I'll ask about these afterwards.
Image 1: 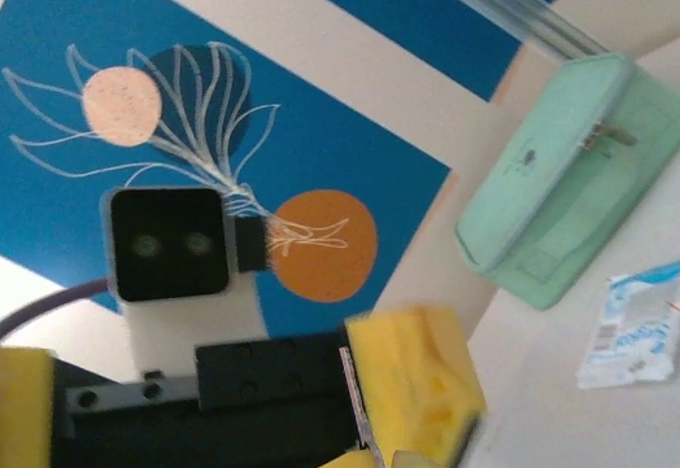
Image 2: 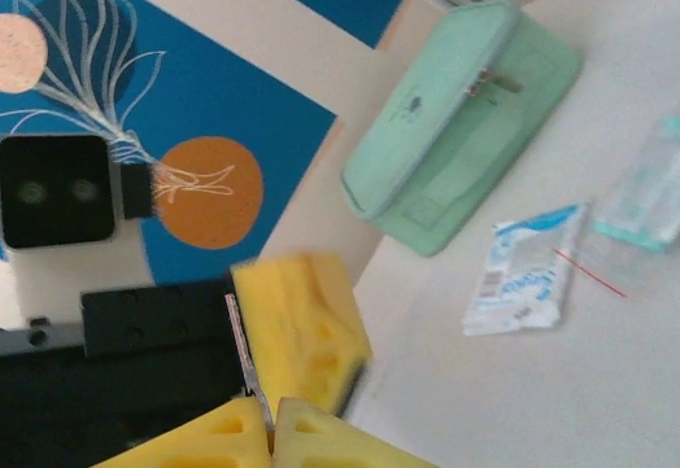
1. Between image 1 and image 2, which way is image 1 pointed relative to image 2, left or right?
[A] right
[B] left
B
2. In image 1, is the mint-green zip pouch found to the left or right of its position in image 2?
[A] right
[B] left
A
